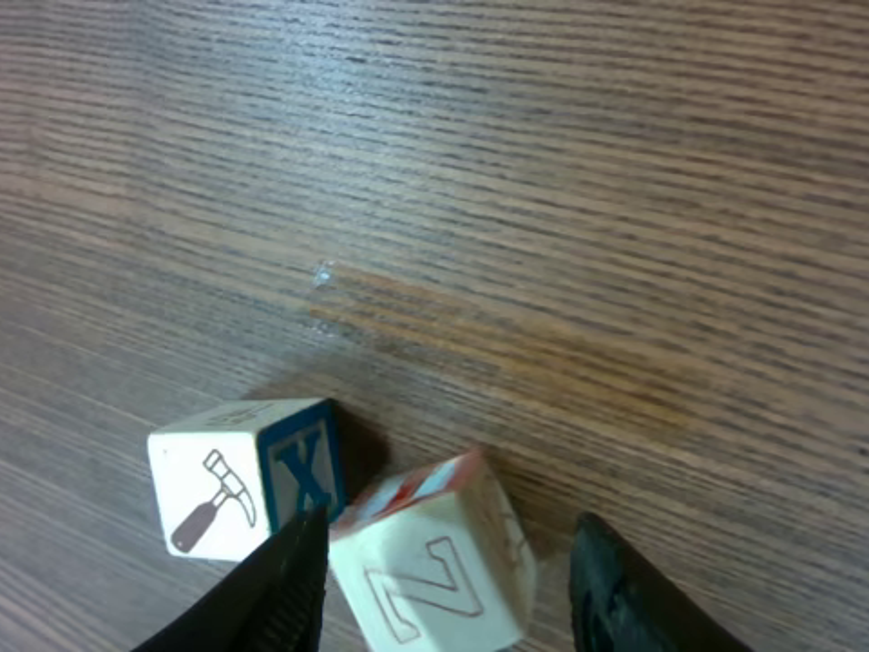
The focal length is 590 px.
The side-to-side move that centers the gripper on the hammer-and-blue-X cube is 4 centimetres to the left.
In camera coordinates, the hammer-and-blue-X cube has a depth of 12 centimetres.
